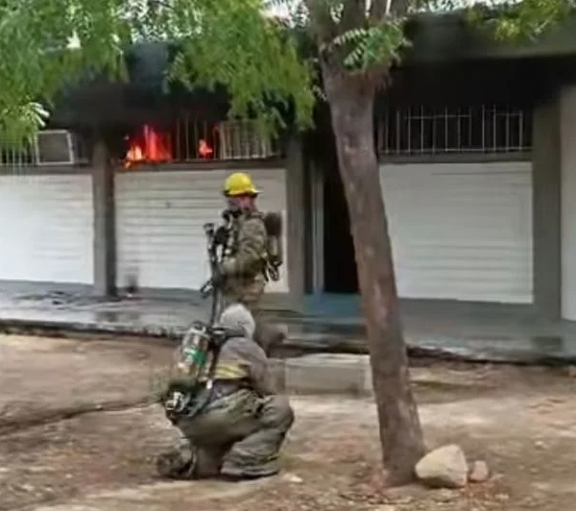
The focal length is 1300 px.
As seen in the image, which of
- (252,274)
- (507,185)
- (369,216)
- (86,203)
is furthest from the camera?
(86,203)

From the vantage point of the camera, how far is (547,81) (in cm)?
1417

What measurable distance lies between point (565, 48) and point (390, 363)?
6.46 meters

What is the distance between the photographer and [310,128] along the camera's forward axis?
14.4 m

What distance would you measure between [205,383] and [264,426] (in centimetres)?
42

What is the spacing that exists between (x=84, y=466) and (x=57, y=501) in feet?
3.12

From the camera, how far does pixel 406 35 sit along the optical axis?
515 inches

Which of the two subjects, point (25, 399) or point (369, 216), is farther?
point (25, 399)

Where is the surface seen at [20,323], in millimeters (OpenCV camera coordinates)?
(-3210, 813, 15656)

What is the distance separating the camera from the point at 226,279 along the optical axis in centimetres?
1011

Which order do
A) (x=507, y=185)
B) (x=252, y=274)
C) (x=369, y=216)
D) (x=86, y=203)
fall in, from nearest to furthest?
(x=369, y=216)
(x=252, y=274)
(x=507, y=185)
(x=86, y=203)

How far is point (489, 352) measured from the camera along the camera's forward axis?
1208 centimetres

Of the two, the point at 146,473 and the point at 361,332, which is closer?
the point at 146,473

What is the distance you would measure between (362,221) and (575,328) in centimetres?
706

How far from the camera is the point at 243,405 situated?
7.26m

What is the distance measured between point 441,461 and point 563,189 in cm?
800

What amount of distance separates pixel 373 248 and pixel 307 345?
610 cm

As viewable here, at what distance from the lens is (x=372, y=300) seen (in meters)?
7.00

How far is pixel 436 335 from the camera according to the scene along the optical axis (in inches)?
522

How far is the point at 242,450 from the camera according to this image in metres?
7.26

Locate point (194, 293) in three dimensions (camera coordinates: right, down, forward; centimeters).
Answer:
(-129, 52, 1800)

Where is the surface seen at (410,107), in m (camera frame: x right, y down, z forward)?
(1.45, -1.75, 15.42)

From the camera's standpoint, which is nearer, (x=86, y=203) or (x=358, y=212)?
(x=358, y=212)
